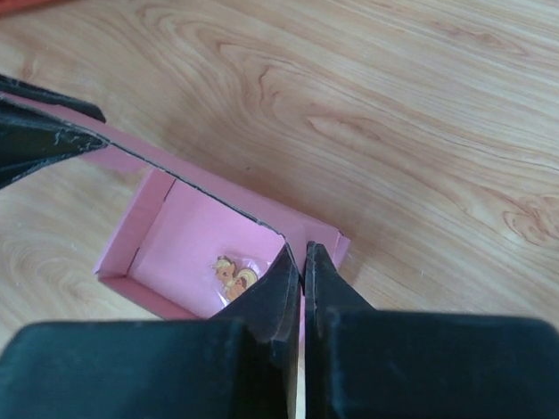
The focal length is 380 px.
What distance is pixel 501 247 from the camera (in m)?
0.196

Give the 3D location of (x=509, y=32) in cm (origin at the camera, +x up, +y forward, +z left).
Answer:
(9.9, 20.4, -12.8)

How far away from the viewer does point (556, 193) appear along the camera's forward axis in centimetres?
19.0

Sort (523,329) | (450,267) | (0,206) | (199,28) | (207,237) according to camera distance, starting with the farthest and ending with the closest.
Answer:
(0,206), (199,28), (207,237), (450,267), (523,329)

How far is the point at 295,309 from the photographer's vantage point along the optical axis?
8.6cm

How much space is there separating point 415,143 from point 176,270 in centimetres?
16.9

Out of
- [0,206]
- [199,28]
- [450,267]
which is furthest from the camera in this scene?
[0,206]

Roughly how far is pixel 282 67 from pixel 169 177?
10.3 centimetres

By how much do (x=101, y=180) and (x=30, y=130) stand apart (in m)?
0.127

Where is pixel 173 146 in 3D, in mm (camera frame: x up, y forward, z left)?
(43, 266, 72)

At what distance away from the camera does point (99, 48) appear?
29.6 cm

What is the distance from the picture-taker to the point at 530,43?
0.657 feet

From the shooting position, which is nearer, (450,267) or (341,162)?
(450,267)

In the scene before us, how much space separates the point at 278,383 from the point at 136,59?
28.5 cm

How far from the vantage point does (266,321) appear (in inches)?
3.03

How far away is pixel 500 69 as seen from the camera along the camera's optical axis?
0.204 metres

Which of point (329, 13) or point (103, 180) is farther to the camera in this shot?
point (103, 180)

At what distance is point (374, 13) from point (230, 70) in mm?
99

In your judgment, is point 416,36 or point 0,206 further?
point 0,206

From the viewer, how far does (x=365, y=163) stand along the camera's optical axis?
0.733ft

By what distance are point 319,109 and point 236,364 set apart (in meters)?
0.215

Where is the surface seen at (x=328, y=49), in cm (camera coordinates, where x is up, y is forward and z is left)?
(10.0, 23.7, -3.1)

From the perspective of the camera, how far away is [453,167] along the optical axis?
0.680ft
